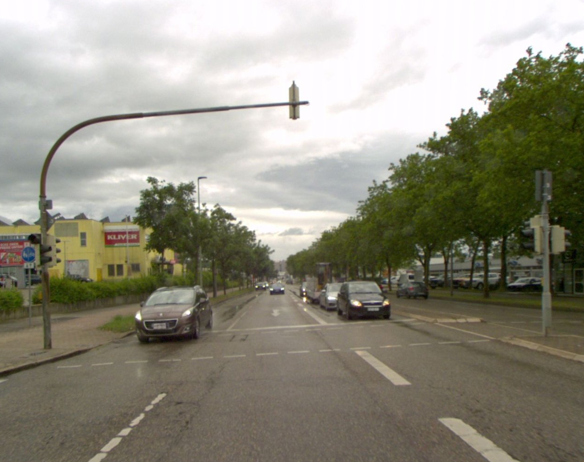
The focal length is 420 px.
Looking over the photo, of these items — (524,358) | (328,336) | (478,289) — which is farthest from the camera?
(478,289)

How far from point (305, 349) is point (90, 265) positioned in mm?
62173

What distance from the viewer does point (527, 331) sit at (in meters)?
12.8

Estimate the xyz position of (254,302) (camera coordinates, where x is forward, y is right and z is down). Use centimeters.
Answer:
(3327, -305, 581)

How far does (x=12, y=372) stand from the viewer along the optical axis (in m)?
8.08

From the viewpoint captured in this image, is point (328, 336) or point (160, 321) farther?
point (328, 336)

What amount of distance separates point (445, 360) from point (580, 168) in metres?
16.3

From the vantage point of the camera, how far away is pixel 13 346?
452 inches

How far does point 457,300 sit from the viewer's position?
3103 centimetres

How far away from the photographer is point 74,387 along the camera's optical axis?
700 centimetres

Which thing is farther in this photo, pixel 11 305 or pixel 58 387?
pixel 11 305

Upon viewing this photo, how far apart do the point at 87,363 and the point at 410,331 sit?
912cm

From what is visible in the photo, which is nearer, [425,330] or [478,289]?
[425,330]

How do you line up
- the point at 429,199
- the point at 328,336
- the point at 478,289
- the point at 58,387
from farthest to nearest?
the point at 478,289
the point at 429,199
the point at 328,336
the point at 58,387

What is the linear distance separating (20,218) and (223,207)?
4956cm

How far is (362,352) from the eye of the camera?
9520 mm

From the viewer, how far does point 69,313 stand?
22168 millimetres

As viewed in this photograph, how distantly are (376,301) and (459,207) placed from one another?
14.3 metres

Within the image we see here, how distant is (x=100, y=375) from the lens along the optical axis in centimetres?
789

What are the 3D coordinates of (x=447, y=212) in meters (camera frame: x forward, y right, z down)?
(27.35, 9.70, -0.99)

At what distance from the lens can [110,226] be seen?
68543 millimetres

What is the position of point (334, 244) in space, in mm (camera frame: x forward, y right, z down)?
(73667, 7116, 2643)

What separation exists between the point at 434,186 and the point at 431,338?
2167 cm
